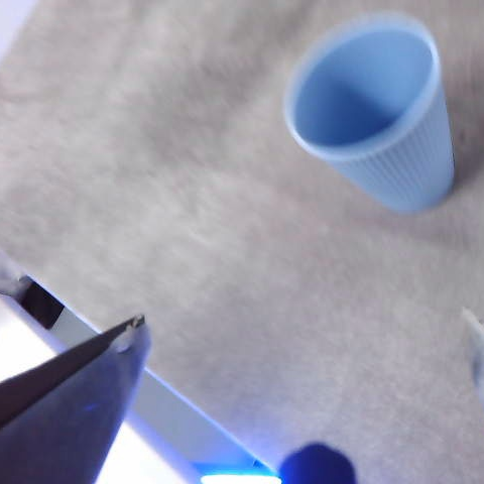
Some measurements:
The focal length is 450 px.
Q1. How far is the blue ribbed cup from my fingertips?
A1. 19.7 cm.

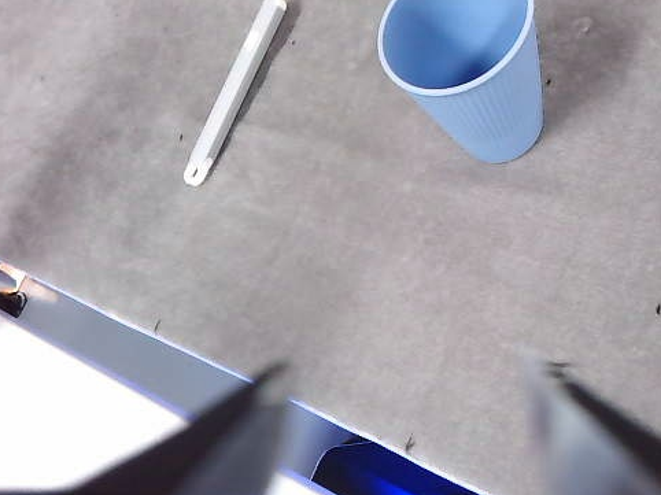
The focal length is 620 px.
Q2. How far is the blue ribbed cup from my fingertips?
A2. 28.3 cm.

